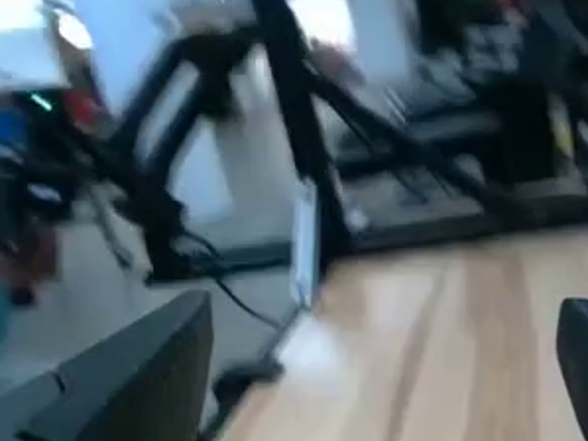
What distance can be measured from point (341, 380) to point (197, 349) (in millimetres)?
438

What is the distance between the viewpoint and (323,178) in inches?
30.03

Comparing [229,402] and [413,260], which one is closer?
[229,402]

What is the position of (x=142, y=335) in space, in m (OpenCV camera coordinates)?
(-0.020, 0.016, 0.088)

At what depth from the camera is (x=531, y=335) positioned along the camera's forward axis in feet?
1.652

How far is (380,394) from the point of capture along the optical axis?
1.585ft

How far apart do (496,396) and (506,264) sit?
0.777 feet

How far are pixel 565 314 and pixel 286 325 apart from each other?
555mm

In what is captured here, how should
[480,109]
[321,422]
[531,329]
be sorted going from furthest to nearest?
1. [480,109]
2. [531,329]
3. [321,422]

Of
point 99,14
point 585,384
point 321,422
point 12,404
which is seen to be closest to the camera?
point 12,404

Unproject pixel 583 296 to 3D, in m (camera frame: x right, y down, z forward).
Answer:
(0.251, 0.066, 0.541)

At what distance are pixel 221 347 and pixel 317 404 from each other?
0.175m

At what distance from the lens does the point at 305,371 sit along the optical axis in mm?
549

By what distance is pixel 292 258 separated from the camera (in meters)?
0.799

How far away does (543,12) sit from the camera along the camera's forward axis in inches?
21.60

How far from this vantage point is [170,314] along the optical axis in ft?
0.316

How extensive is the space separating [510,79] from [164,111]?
0.589 metres

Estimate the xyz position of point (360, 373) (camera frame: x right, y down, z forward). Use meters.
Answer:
(0.055, 0.124, 0.520)

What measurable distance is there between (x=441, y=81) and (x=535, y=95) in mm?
344

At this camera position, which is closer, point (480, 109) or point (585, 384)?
point (585, 384)

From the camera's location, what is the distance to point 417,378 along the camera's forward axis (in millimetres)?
490

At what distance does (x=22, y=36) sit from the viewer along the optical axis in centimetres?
365.1

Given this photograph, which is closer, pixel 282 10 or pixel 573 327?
pixel 573 327
